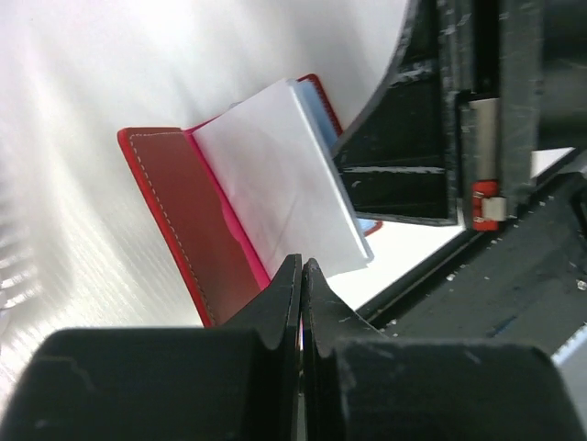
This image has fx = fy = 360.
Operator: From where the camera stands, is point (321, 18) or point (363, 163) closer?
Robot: point (363, 163)
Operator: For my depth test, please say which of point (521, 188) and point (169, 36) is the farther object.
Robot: point (169, 36)
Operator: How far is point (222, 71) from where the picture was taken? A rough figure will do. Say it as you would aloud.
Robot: one hundred ninety-six millimetres
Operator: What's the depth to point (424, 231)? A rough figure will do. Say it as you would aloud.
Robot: two hundred forty-seven millimetres
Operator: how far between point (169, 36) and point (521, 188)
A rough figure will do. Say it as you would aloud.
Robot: one hundred eighty millimetres
